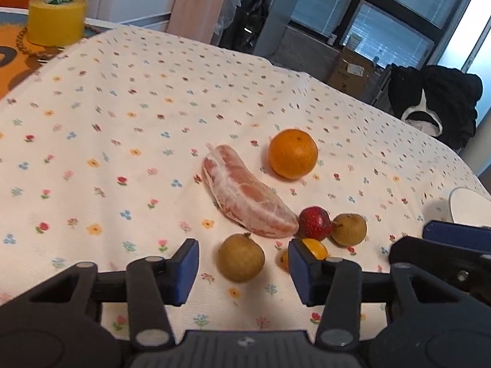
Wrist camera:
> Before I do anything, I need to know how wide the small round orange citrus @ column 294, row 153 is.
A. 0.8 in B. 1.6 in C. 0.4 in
B
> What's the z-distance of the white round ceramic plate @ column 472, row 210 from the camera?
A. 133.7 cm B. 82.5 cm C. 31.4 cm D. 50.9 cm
C
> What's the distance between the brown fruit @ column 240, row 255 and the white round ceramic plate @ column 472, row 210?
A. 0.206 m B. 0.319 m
B
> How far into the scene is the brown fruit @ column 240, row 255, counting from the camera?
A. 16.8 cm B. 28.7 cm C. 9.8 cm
A
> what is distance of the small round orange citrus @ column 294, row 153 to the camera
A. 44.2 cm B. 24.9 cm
B
